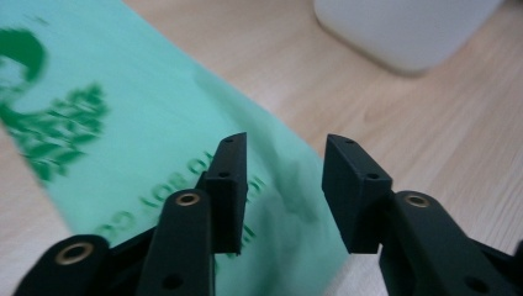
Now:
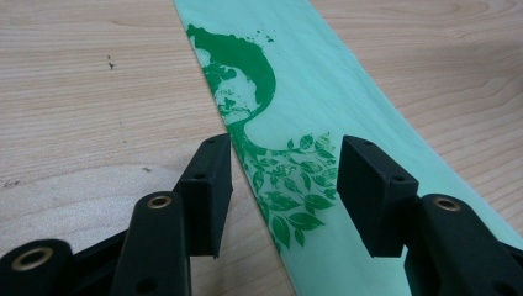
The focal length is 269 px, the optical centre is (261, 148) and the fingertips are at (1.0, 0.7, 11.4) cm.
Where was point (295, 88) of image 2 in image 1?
[68, 56]
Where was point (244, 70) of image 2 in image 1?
[14, 57]
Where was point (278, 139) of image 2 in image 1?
[43, 101]
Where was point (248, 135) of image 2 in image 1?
[13, 107]
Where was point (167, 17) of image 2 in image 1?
out of view
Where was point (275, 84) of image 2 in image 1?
[48, 60]
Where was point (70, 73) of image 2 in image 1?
out of view
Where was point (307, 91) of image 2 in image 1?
[80, 55]
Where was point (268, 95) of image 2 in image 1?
[39, 71]
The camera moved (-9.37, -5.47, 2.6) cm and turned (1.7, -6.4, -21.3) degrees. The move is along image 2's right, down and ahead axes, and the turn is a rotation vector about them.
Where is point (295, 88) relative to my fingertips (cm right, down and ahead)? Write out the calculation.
Match in image 1: (68, 56)
Lens distortion: small
With the camera's turn undone = (68, 56) rotated by (-1.7, 6.4, 21.3) degrees = (152, 16)
Disparity in x = 152 − 295 = -143 px
Pixels from centre = 152 − 261 = -109 px
Depth = (focal length × move right − pixels from centre × move ahead) ÷ disparity = (269 × (-9.37) − (-109) × 2.6) ÷ (-143) = (-2520.53 − (-283.4)) ÷ (-143) = -2237.13 ÷ (-143) = 15.6 cm
Right of the camera = (x − centre x) × depth ÷ focal length = (295 − 261) × 15.6 ÷ 269 = 2.0 cm
Down from the camera = (y − centre y) × depth ÷ focal length = (88 − 148) × 15.6 ÷ 269 = -3.5 cm
Offset = (right, down, depth) − fingertips = (2.0, -3.5, 15.6) − (1.0, 0.7, 11.4) = (1.0, -4.2, 4.2) cm
Between the fingers? no
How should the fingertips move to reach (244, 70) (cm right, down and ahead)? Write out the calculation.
Match in image 1: (14, 57)
Lens distortion: small
With the camera's turn undone = (14, 57) rotated by (-1.7, 6.4, 21.3) degrees = (109, 2)
Disparity in x = 109 − 244 = -135 px
Pixels from centre = 109 − 261 = -152 px
Depth = (focal length × move right − pixels from centre × move ahead) ÷ disparity = (269 × (-9.37) − (-152) × 2.6) ÷ (-135) = (-2520.53 − (-395.2)) ÷ (-135) = -2125.33 ÷ (-135) = 15.7 cm
Right of the camera = (x − centre x) × depth ÷ focal length = (244 − 261) × 15.7 ÷ 269 = -1.0 cm
Down from the camera = (y − centre y) × depth ÷ focal length = (70 − 148) × 15.7 ÷ 269 = -4.6 cm
Offset = (right, down, depth) − fingertips = (-1.0, -4.6, 15.7) − (1.0, 0.7, 11.4) = (-2.0, -5.3, 4.3) cm
Between the fingers? no
